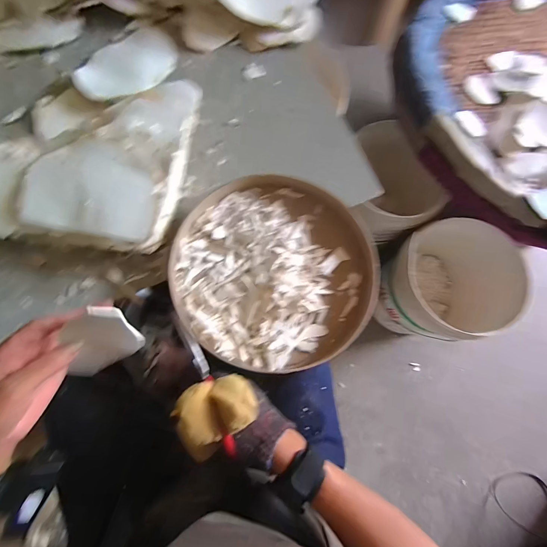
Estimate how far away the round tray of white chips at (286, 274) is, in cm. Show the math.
Opposite edges: (168, 274), (379, 274)
Actual size ≈ 33.2 cm
Size in pixels = 379 - 168 = 211 px
Focal length ≈ 290 px
Depth = focal length · actual size / size in pixels = 290 · 33.2 / 211 = 45.6 cm
